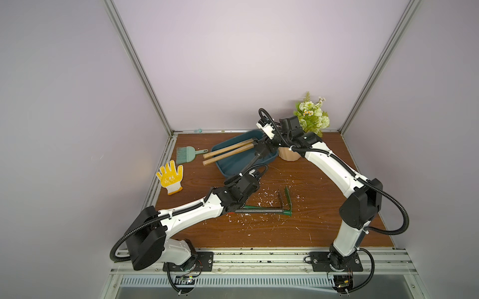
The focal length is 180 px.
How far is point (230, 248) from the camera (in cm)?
79.6
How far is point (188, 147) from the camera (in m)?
1.154
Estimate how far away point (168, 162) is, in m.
1.084
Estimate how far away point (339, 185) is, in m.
0.512
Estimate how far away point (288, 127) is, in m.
0.644
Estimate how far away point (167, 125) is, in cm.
120.9
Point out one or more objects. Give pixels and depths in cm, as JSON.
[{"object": "aluminium front rail frame", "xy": [227, 262], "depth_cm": 76.5}, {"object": "yellow white work glove", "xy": [171, 179], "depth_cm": 100.1}]
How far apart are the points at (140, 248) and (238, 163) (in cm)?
72.8
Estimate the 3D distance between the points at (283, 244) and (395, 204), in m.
0.509
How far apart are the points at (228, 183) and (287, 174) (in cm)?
42.0
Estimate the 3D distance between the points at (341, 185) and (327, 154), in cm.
9.7
